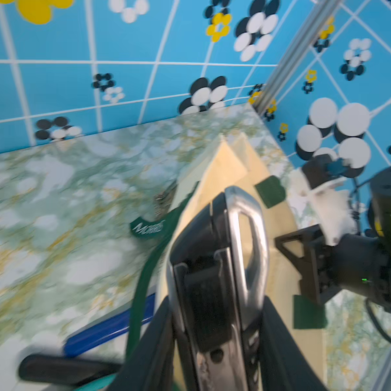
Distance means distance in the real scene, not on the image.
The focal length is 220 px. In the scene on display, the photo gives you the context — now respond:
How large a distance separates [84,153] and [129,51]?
0.670 ft

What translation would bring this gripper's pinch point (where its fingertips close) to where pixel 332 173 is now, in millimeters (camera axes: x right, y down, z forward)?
(147, -69, 137)

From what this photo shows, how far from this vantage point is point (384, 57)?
0.436 metres

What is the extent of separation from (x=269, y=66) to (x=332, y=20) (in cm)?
16.9

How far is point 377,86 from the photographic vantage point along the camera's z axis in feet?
1.519

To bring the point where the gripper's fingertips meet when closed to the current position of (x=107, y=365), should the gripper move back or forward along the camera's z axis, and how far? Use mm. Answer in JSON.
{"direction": "forward", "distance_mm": 233}

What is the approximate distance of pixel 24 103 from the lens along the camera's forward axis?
1.185 ft

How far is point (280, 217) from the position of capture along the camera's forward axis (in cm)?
31.2

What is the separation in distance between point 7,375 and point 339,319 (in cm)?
59.5

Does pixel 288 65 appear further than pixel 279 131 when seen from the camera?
No

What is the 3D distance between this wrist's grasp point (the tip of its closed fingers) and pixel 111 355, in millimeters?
333

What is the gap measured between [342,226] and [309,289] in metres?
0.075

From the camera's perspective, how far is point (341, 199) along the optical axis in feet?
0.792

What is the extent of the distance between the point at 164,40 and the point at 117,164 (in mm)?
240

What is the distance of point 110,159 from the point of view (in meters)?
0.468

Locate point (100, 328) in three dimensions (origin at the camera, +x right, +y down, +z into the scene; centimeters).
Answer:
(-14.0, 18.6, 35.0)

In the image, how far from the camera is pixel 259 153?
61.4 centimetres

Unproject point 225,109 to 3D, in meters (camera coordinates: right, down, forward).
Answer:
(0.090, -0.241, 0.640)

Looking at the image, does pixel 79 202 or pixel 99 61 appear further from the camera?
pixel 79 202

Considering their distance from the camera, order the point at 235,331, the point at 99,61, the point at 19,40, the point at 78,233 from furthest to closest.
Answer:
1. the point at 78,233
2. the point at 99,61
3. the point at 19,40
4. the point at 235,331

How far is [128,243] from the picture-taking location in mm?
415

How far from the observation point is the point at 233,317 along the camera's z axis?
71mm

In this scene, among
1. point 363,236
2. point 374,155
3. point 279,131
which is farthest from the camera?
point 279,131

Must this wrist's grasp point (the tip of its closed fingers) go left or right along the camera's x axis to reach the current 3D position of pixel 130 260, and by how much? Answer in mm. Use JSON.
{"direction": "left", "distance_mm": 121}

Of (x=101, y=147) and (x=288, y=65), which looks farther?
(x=288, y=65)

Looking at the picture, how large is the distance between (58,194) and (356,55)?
0.701m

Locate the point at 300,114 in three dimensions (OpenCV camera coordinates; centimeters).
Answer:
(32.4, -23.4, 64.3)
